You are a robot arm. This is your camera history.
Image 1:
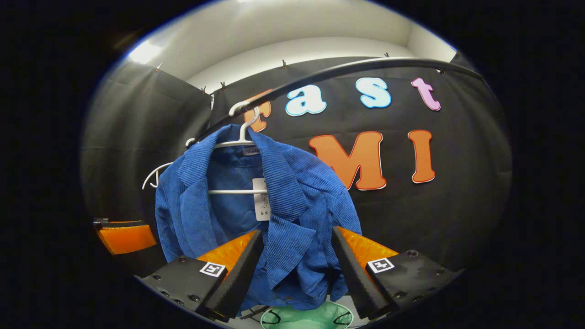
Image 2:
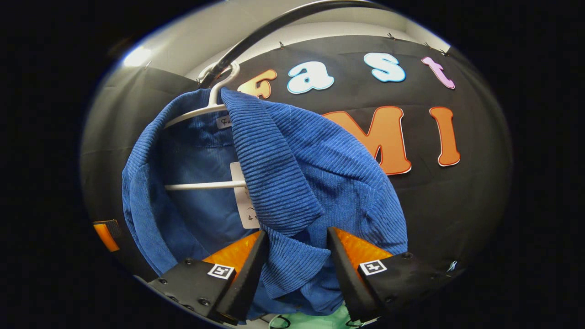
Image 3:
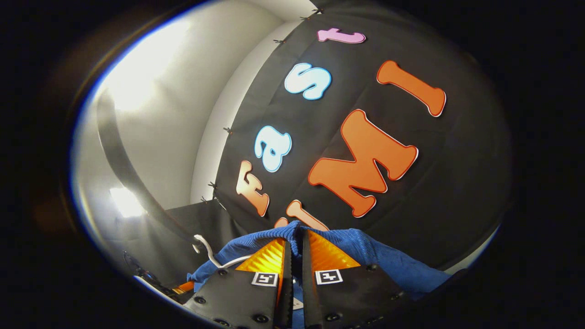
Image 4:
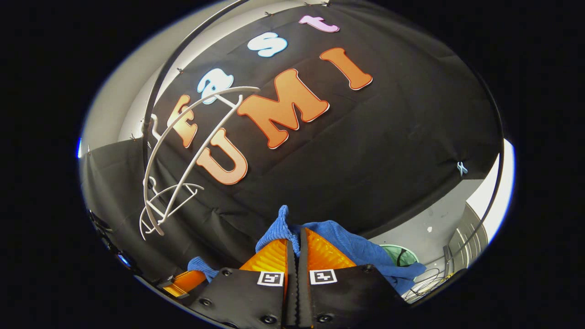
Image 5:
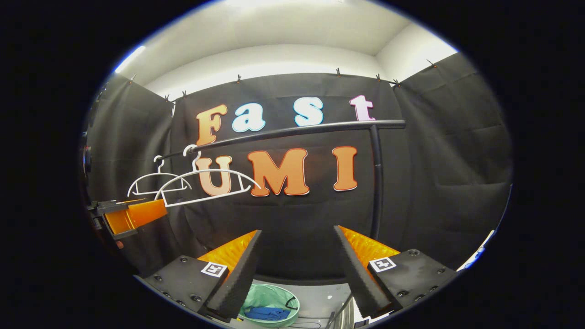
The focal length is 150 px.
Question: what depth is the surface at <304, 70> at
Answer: about 1010 mm

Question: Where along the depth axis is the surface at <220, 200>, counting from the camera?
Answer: about 905 mm

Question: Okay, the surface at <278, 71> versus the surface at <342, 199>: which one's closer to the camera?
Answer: the surface at <342, 199>

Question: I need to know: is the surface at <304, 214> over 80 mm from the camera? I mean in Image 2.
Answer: yes

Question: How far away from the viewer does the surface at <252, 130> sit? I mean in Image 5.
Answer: about 897 mm

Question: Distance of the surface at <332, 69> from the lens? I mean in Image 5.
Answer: about 1010 mm

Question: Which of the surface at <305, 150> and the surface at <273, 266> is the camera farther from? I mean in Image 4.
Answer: the surface at <305, 150>

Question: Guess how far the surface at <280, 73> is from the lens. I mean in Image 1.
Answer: about 833 mm

